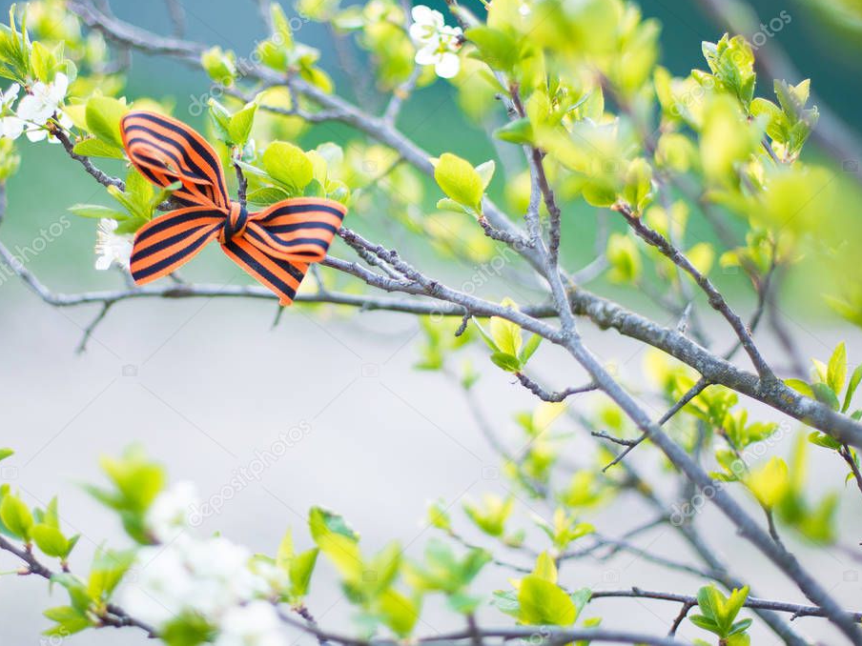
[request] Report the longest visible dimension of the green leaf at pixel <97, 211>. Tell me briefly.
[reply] Roughly 0.024 meters.
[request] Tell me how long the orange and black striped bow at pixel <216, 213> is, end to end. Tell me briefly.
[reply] Somewhere around 0.093 meters.
